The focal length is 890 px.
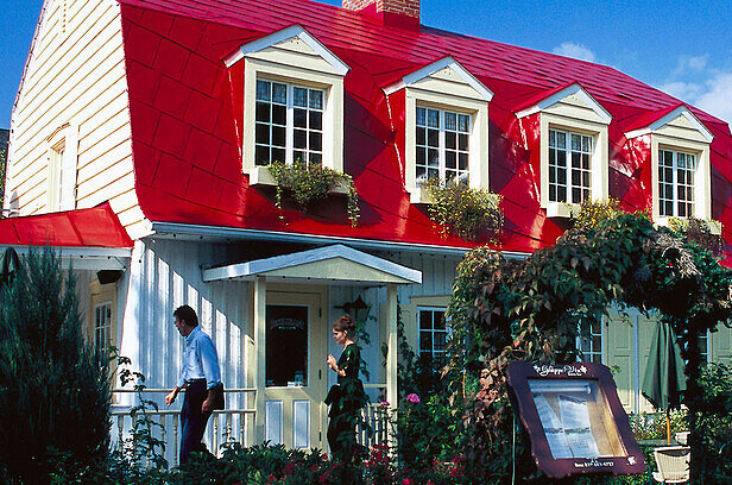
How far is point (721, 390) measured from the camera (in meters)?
7.85

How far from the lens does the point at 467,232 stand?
12.3 meters

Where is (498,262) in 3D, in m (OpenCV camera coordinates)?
(1.03, 0.15, 6.83)

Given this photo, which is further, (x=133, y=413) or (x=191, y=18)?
(x=191, y=18)

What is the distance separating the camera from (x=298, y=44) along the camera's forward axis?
12149 millimetres

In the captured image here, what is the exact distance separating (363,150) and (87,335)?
594cm

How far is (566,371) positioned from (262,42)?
734cm

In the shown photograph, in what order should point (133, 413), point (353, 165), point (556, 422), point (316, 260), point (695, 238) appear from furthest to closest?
1. point (695, 238)
2. point (353, 165)
3. point (316, 260)
4. point (133, 413)
5. point (556, 422)

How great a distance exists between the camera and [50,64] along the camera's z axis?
14.7 m

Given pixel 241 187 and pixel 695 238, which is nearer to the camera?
pixel 241 187

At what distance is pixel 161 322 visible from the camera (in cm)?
1052

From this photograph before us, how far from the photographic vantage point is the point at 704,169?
15284 millimetres

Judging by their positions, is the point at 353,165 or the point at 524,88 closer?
the point at 353,165

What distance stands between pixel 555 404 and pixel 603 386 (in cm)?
45

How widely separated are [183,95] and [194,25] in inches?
48.1

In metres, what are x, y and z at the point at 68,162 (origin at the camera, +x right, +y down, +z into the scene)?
(-4.13, -1.10, 13.22)

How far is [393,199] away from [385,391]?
276cm

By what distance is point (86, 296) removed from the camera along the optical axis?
493 inches

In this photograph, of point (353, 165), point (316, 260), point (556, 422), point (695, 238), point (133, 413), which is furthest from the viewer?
point (695, 238)

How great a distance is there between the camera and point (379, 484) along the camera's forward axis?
601 centimetres

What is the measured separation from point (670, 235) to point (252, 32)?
7517 millimetres

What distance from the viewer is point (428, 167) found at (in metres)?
13.0

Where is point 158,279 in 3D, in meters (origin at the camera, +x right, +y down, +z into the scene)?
(-2.36, 0.45, 10.59)
